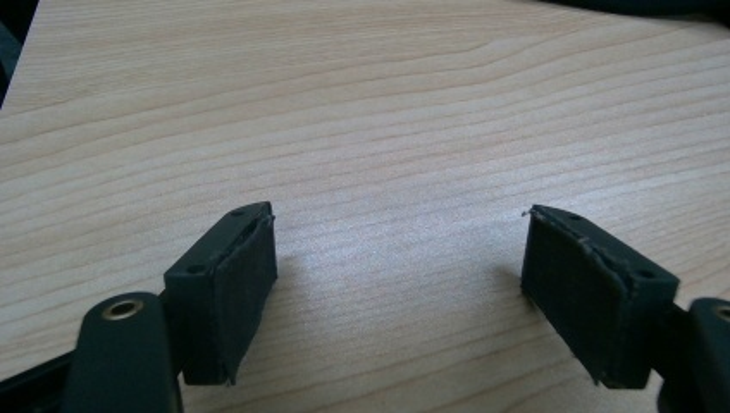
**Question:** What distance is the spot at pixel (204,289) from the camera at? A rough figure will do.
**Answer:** 6 cm

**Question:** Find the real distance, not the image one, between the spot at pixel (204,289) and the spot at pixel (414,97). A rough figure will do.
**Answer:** 11 cm

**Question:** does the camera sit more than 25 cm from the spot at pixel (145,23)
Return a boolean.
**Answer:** false

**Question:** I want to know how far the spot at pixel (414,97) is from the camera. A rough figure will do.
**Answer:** 14 cm

